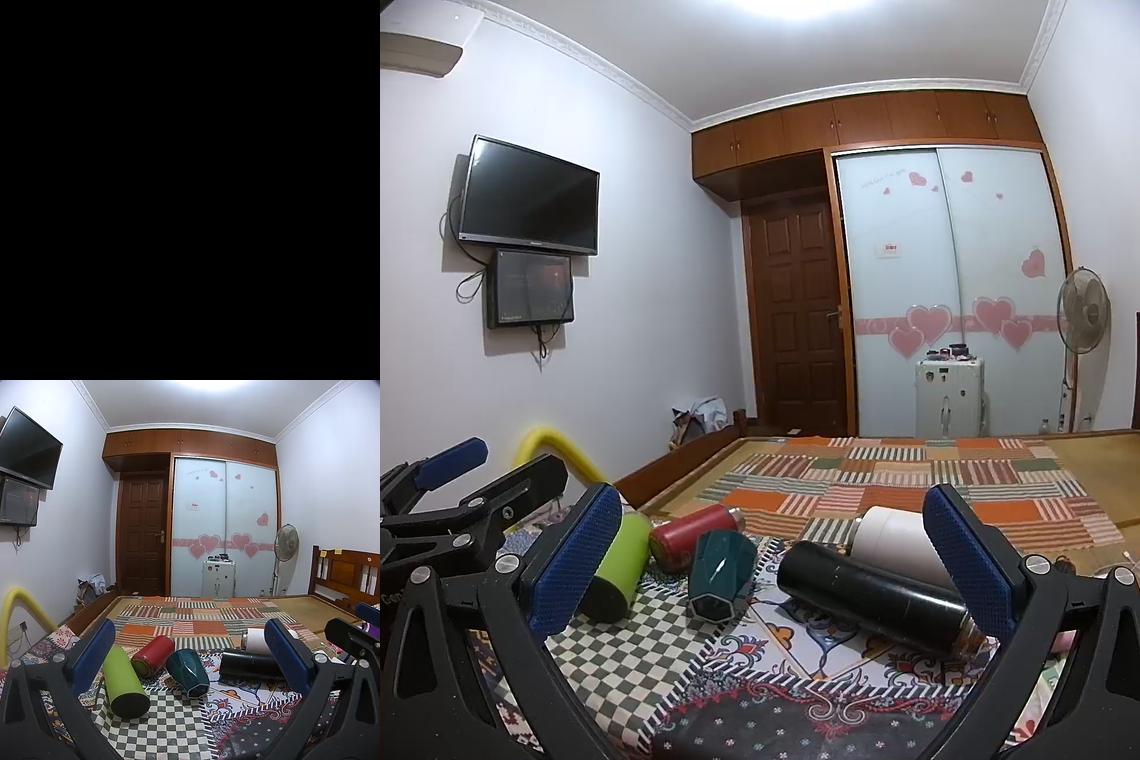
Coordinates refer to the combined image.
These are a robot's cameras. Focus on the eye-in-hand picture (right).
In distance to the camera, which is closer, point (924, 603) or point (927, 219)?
point (924, 603)

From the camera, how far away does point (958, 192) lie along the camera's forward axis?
1785 millimetres

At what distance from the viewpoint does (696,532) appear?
0.412 metres

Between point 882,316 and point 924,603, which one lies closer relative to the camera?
point 924,603

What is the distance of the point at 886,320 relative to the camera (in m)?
2.122

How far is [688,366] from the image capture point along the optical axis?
238.0 centimetres

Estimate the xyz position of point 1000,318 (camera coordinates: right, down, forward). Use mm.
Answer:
(1452, -382, 1814)

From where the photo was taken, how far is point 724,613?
0.959ft

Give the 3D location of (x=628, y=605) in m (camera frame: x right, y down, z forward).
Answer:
(-0.134, 0.225, 0.294)

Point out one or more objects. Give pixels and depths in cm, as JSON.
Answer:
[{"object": "lime green cup", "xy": [619, 563], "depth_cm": 33.0}, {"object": "teal faceted cup", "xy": [718, 575], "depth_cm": 30.8}, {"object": "red cup", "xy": [687, 535], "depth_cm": 40.6}, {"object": "black bottle", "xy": [868, 589], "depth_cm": 25.9}, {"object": "white cup", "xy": [892, 535], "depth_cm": 31.4}]

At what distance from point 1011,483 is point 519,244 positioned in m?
1.863

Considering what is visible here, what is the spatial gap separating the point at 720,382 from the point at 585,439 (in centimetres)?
139.9

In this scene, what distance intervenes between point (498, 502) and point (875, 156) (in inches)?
99.60

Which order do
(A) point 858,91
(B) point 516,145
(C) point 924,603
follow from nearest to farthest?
(C) point 924,603 < (B) point 516,145 < (A) point 858,91

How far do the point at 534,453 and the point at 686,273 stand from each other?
1.594 m

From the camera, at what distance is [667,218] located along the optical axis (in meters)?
2.148

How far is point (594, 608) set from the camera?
288 millimetres

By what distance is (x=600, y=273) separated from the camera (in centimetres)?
162.4
